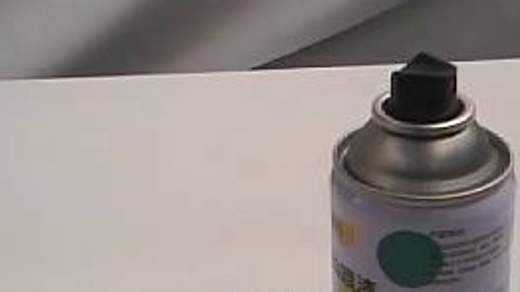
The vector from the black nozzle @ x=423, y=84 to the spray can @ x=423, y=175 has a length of 2.9 cm.
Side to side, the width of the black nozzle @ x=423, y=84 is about 2.1 cm.
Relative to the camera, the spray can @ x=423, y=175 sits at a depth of 28.6 cm.
